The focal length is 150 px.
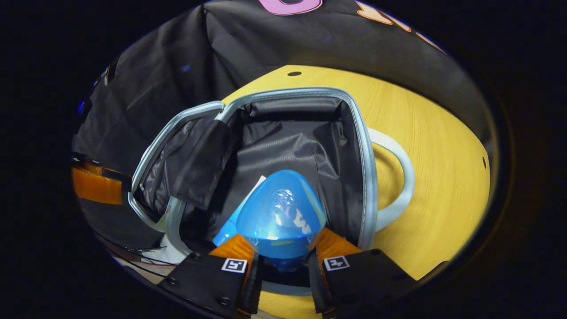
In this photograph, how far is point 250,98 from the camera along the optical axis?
0.818 ft

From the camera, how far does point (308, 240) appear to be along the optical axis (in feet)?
0.23

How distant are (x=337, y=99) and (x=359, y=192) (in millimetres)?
184

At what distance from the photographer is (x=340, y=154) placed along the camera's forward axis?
19.4 centimetres

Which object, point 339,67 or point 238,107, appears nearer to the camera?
point 238,107

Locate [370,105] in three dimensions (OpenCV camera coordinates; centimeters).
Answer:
(22.7, -17.5, 29.3)

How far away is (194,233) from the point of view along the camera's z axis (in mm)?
157

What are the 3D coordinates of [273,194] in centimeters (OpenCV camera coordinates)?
(-0.6, 2.1, 8.4)

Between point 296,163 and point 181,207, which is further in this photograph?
point 296,163

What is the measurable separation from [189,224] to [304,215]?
184mm

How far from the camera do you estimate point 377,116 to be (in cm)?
26.7

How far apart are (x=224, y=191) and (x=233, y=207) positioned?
0.03 metres

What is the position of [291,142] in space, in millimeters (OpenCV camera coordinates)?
(12, -41, 231)

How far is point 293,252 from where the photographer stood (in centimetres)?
7.1

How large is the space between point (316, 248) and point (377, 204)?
0.06 metres

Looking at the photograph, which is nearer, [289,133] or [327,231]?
[327,231]

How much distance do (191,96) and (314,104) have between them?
1.01 meters

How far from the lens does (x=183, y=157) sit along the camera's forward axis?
233 millimetres

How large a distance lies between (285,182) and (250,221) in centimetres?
3.5

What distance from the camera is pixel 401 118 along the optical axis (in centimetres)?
25.1

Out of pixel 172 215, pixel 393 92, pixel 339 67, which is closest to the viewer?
pixel 172 215

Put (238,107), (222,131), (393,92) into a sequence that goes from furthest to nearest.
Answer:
1. (393,92)
2. (238,107)
3. (222,131)

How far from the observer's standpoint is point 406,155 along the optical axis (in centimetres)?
12.9
